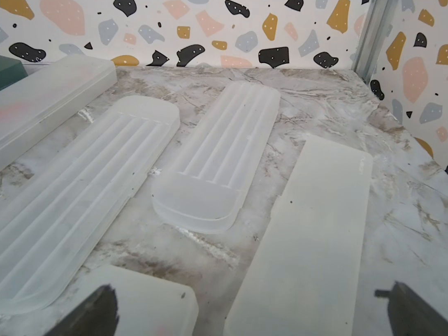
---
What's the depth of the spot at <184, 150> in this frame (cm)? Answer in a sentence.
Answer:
The depth is 28 centimetres.
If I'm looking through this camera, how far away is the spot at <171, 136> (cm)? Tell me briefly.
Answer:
Estimated at 30 centimetres.
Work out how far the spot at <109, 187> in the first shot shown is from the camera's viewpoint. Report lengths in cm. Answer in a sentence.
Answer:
Its depth is about 25 centimetres.
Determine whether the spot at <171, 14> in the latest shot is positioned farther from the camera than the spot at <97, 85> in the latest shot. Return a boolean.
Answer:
true
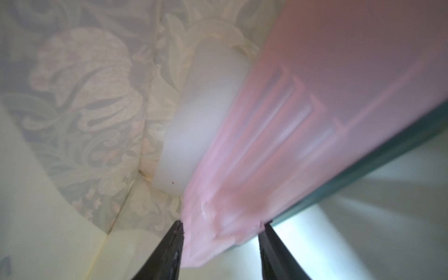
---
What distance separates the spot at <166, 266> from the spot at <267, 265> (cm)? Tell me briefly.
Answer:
Approximately 5 centimetres.
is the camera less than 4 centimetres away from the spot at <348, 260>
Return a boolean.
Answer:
false
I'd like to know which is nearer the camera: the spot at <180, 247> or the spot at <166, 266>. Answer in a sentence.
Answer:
The spot at <166, 266> is nearer the lens.
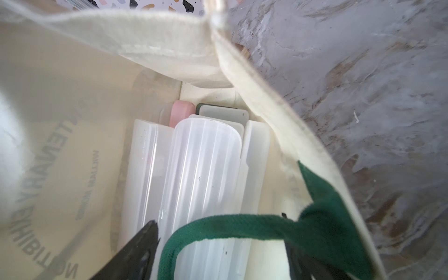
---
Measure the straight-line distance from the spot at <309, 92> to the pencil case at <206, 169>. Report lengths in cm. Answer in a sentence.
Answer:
That's roughly 22 centimetres.
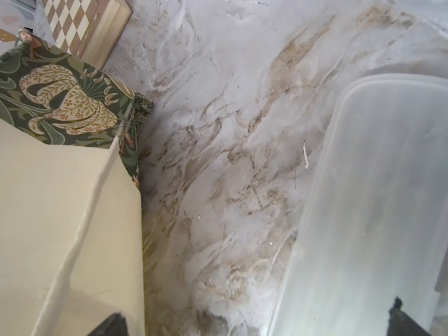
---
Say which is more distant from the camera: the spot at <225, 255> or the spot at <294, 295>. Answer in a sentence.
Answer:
The farther one is the spot at <225, 255>.
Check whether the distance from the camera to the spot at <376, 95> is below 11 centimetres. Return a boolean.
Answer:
false
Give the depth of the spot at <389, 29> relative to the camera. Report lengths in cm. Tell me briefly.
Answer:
Roughly 16 centimetres.
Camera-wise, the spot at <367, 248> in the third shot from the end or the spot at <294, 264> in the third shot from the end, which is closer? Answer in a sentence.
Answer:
Pretty sure it's the spot at <294, 264> in the third shot from the end.
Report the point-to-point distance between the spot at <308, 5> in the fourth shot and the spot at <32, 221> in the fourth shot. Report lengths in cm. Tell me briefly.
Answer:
Best guess: 23 centimetres.
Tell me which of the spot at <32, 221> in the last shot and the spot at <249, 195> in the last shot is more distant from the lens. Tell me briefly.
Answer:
The spot at <249, 195> in the last shot, I'd say.
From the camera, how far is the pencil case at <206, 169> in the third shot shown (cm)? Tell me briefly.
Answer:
Close to 14 centimetres.
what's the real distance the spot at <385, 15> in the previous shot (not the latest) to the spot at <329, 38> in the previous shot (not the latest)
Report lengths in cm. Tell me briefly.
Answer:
~6 centimetres
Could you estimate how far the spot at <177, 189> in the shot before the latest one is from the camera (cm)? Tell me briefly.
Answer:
Approximately 15 centimetres.
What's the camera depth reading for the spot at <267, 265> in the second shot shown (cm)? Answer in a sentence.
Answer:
The spot at <267, 265> in the second shot shown sits about 8 centimetres away.
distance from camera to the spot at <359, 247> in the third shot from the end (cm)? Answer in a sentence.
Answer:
The spot at <359, 247> in the third shot from the end sits about 9 centimetres away.
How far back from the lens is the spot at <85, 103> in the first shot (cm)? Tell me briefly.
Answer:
Roughly 35 centimetres from the viewpoint.
